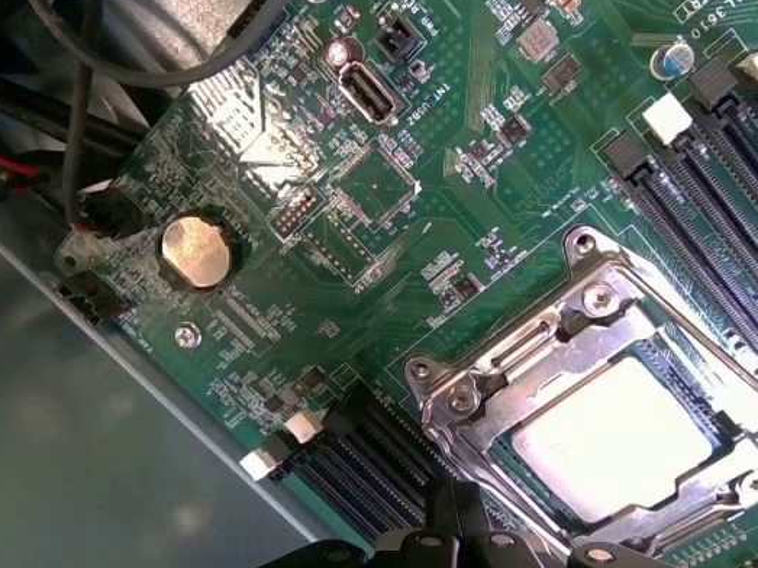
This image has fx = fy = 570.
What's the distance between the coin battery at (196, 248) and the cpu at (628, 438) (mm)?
128 mm

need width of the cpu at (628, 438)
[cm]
4.3 cm

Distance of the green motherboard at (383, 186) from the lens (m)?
0.147 m

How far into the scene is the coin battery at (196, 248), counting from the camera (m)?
0.156 m

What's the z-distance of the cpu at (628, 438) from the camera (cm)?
15.4 cm

